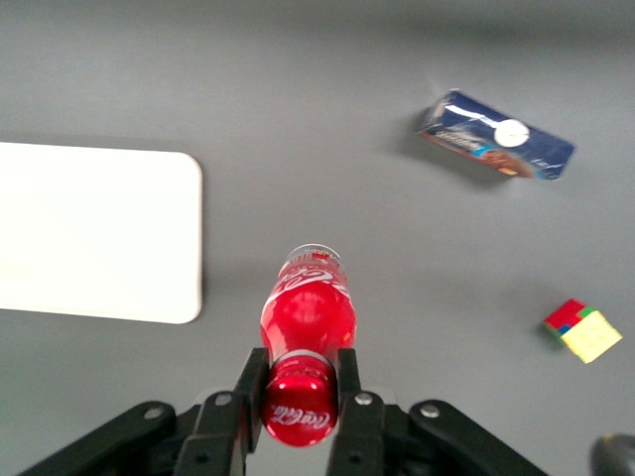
Prompt: Tell me the distance between the spot at (243, 234) and the spot at (78, 280).
(A) 590 mm
(B) 284 mm
Response: (B)

Prompt: Give the depth of the spot at (164, 220) relative to the camera.
(A) 1849 mm
(B) 3283 mm
(C) 1041 mm
(D) 586 mm
Response: (D)

Prompt: What distance is the spot at (243, 234) from the camera at?
(A) 586 mm
(B) 1247 mm
(C) 854 mm
Response: (A)

